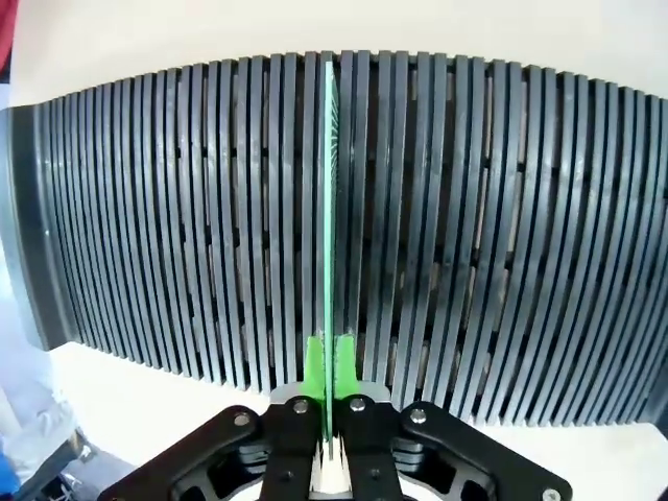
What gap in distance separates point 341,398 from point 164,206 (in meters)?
0.133

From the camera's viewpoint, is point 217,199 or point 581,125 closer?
point 581,125

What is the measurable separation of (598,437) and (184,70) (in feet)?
1.055

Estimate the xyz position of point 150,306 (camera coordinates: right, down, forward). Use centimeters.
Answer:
(-10.7, 2.9, 20.3)

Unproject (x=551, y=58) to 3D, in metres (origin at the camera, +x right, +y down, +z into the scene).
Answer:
(0.103, -0.093, 0.139)

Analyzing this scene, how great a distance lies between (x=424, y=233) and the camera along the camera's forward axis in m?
0.160

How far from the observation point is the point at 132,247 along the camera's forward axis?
0.194m

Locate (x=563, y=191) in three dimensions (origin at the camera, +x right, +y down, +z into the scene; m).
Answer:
(0.097, -0.027, 0.137)

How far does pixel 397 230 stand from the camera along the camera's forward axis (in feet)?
0.523

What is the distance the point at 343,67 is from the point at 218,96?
0.200 feet

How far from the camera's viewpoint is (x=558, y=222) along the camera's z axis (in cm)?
14.1

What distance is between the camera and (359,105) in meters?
0.148

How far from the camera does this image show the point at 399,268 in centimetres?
16.9

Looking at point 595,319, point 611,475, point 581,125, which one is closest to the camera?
point 581,125

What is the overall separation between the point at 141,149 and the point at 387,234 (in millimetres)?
134

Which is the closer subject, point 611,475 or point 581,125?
point 581,125

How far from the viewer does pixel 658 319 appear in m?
0.139

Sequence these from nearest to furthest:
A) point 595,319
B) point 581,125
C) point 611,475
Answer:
point 581,125, point 595,319, point 611,475

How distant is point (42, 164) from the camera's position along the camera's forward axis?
193 mm

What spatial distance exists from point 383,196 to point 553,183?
0.075 metres

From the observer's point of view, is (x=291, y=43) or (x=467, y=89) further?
(x=291, y=43)

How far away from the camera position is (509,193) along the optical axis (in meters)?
0.144

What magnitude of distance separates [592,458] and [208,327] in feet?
0.860
